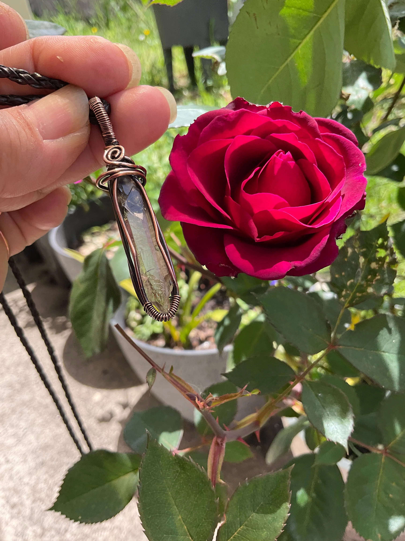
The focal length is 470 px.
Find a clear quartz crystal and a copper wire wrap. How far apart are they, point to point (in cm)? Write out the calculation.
Clear quartz crystal: at (144, 243), depth ≈ 13.2 cm
Copper wire wrap: at (140, 178), depth ≈ 13.9 cm
Difference in the image plane ≈ 2.0 cm
Depth difference = 13.9 - 13.2 = 0.7 cm
Total distance = sqrt(difference in the image plane^2 + depth difference^2) = sqrt(2.0^2 + 0.7^2) = 2.1 cm
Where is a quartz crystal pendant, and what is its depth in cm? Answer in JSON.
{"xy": [137, 225], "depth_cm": 13.2}
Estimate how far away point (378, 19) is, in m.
0.13
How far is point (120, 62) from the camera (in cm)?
14.9
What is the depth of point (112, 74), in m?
0.15
